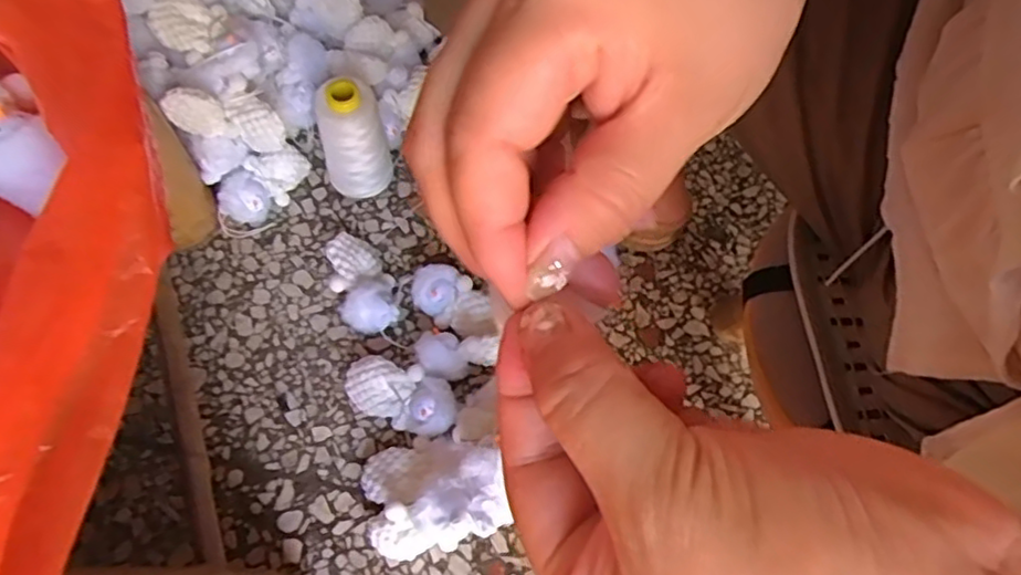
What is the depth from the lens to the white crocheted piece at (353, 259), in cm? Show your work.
Edge pixels: (324, 254), (379, 254)
Actual span across the line of sight ~ 4.5 cm
Span in the image = 379 - 324 = 55 px
Focal length ~ 690 px
Distance from the camera = focal length * actual span / span in the image = 690 * 4.5 / 55 = 56.5 cm
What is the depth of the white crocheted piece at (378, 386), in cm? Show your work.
Edge pixels: (345, 375), (421, 375)
Actual span across the line of sight ~ 5.8 cm
Span in the image = 421 - 345 = 76 px
Distance from the camera = focal length * actual span / span in the image = 690 * 5.8 / 76 = 52.7 cm
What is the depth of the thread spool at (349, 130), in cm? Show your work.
Edge pixels: (340, 76), (368, 198)
Actual span across the line of sight ~ 10.3 cm
Span in the image = sqrt((368 - 340)**2 + (198 - 76)**2) = 125 px
Distance from the camera = focal length * actual span / span in the image = 690 * 10.3 / 125 = 56.9 cm
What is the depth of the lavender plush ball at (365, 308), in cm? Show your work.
Edge pixels: (338, 308), (400, 308)
Actual span across the line of sight ~ 4.9 cm
Span in the image = 400 - 338 = 62 px
Distance from the camera = focal length * actual span / span in the image = 690 * 4.9 / 62 = 54.5 cm
